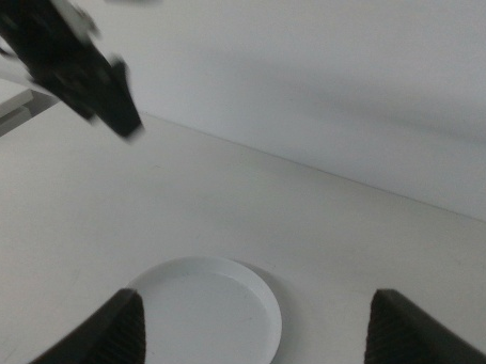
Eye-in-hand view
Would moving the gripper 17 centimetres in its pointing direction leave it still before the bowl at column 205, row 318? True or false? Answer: True.
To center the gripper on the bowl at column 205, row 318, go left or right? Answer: I'm going with left.
